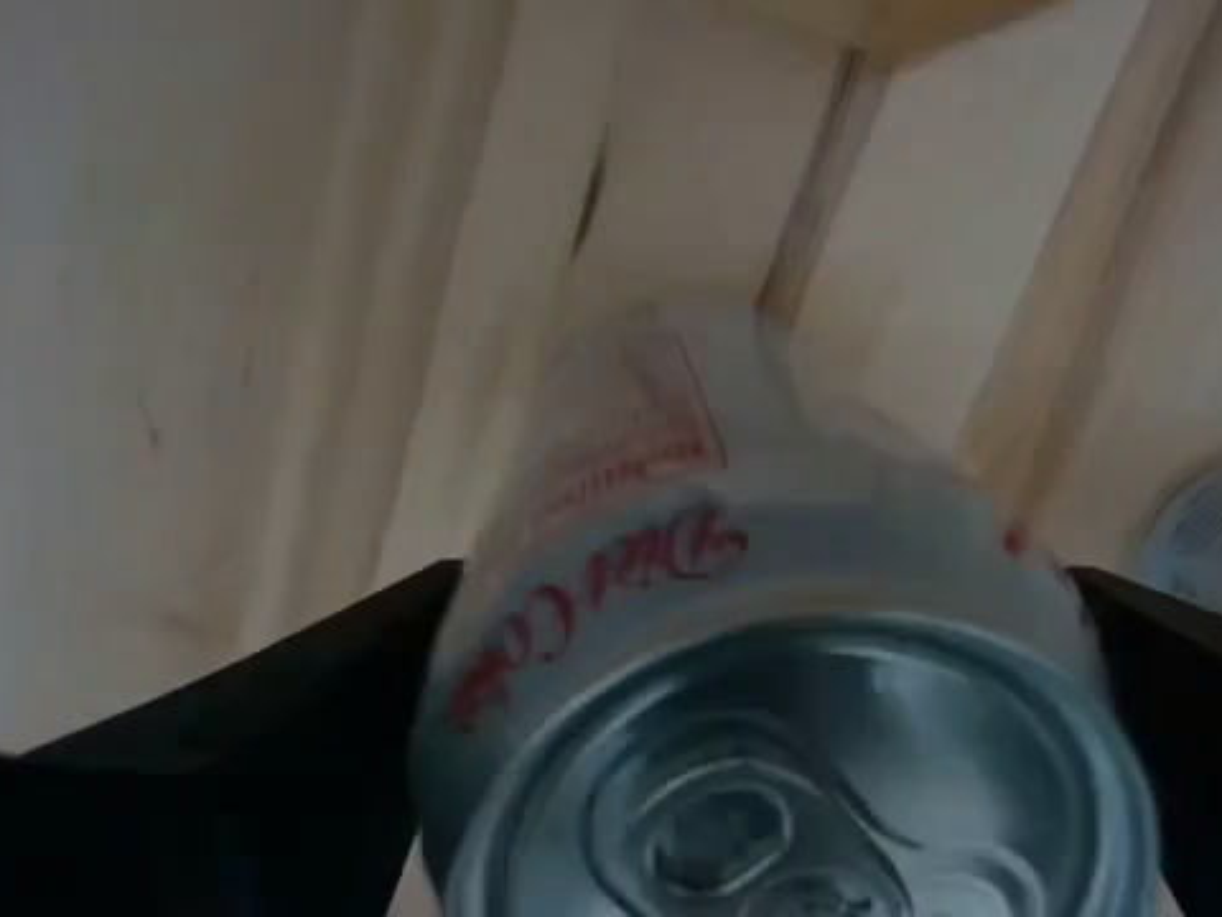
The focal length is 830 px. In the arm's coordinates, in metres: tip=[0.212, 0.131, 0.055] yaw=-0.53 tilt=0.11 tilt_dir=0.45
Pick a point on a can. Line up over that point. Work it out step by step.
Can: pixel (767, 722)
Where the gripper would land: (789, 610)
Offset right in the picture ≈ -0.008 m
Offset up in the picture ≈ 0.008 m (measured in the arm's xy plane; from this camera angle, the point appears below the landing spot)
Picture right, in the arm's axes = (cos(yaw), sin(yaw)) = (cos(-0.53), sin(-0.53)) = (0.863, -0.506)
Picture up, in the arm's axes = (-sin(yaw), cos(yaw)) = (0.506, 0.863)
Move = offset right × picture right + offset up × picture up = -0.008 × (0.863, -0.506) + 0.008 × (0.506, 0.863) = (-0.003, 0.011) m
New position = tip + move = (0.212, 0.131) + (-0.003, 0.011) = (0.209, 0.142) m
Distance to move = √((-0.003)² + 0.011²) = 0.011 m
Lined up before the move (within 0.02 m)? 0.011 < 0.02, so yes
